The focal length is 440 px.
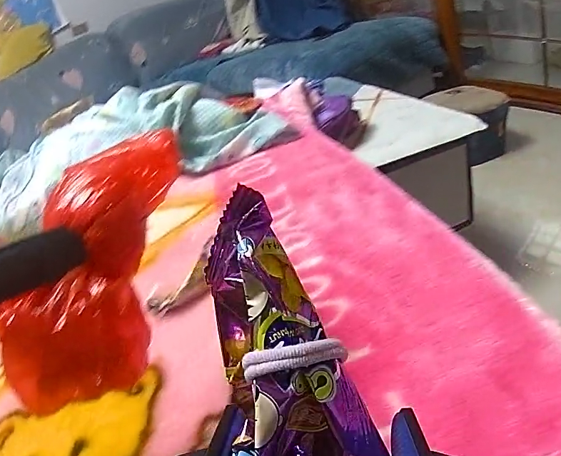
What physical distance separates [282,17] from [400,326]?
252.7 cm

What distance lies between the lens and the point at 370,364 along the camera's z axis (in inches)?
8.65

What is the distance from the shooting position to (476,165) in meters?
1.534

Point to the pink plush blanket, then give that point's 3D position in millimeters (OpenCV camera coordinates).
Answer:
[430,344], at (81, 61, 219)

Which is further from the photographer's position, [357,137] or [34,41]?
[34,41]

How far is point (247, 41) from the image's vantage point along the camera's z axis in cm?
245.2

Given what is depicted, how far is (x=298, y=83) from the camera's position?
79.6 cm

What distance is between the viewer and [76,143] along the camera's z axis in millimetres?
605

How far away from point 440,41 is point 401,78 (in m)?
0.545

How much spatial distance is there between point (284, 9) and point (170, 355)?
8.346 feet

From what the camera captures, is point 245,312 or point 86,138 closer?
point 245,312

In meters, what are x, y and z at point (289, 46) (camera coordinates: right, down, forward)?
(0.028, -0.899, 2.022)

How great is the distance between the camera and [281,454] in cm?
9.2

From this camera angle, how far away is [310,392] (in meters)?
0.097

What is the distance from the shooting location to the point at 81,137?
61.9 cm

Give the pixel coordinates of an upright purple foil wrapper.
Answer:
(280, 330)

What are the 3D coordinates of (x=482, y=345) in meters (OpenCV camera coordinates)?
(0.106, 0.059, 0.207)

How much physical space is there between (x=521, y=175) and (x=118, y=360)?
1592mm

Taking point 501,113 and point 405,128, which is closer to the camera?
point 405,128
